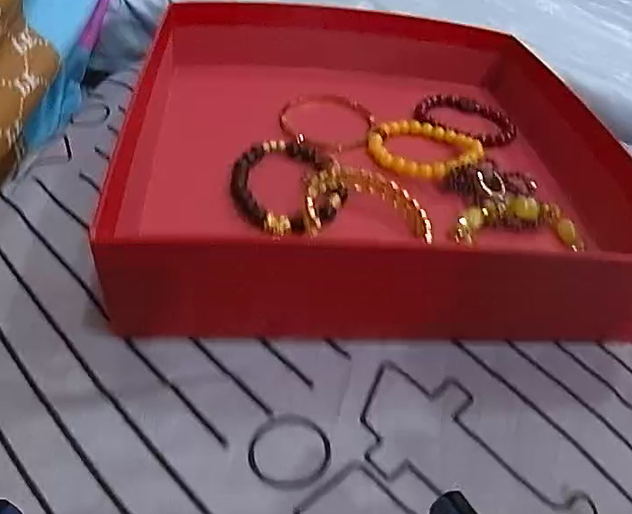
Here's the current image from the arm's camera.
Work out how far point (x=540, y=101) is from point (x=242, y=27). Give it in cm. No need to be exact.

I get 20 centimetres.

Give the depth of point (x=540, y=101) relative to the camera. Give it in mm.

Roughly 329 millimetres.

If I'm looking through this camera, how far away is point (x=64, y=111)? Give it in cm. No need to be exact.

Around 35 centimetres.

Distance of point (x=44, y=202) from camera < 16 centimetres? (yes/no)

No.

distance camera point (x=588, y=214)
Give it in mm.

I'd say 278 millimetres.

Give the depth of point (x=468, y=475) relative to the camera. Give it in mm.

164 millimetres from the camera.

